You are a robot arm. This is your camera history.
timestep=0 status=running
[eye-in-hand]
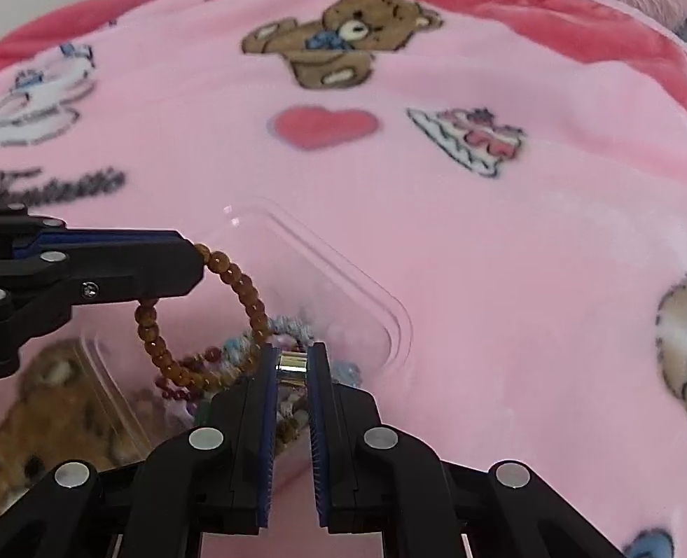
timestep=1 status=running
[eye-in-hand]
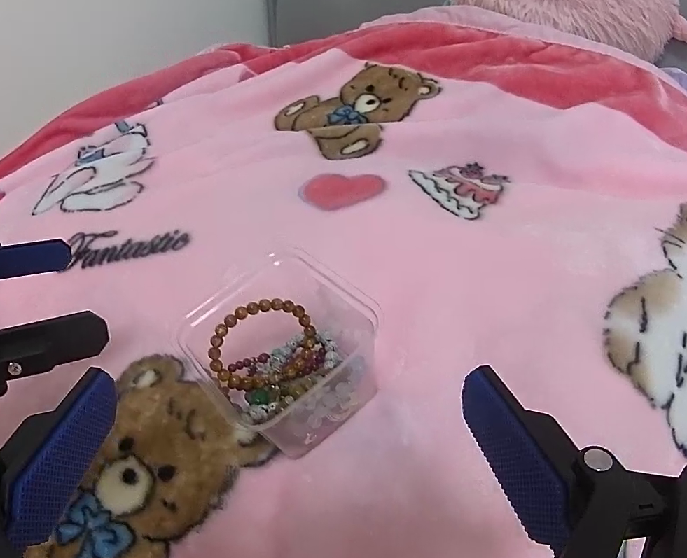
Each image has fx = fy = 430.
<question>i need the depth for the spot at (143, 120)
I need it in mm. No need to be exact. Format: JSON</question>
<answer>{"value_mm": 631}</answer>
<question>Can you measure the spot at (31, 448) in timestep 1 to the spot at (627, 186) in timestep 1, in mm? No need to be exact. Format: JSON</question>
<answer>{"value_mm": 487}</answer>
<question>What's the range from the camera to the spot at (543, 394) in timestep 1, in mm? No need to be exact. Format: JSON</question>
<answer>{"value_mm": 233}</answer>
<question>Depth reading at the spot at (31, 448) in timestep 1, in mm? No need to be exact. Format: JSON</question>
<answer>{"value_mm": 64}</answer>
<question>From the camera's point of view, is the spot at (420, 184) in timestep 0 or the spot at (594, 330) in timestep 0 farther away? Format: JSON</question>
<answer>{"value": "spot at (420, 184) in timestep 0"}</answer>
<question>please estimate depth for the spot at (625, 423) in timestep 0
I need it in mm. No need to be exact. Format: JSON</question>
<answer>{"value_mm": 164}</answer>
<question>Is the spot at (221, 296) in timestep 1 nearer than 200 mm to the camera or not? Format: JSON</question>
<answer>{"value": false}</answer>
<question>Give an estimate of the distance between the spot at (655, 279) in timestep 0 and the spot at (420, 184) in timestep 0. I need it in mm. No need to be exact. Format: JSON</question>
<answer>{"value_mm": 168}</answer>
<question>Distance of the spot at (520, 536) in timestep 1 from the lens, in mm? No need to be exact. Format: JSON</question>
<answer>{"value_mm": 177}</answer>
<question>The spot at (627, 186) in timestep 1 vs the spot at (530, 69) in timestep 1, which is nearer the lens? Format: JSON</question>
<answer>{"value": "spot at (627, 186) in timestep 1"}</answer>
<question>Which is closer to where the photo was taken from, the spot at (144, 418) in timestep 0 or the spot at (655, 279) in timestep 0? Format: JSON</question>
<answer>{"value": "spot at (144, 418) in timestep 0"}</answer>
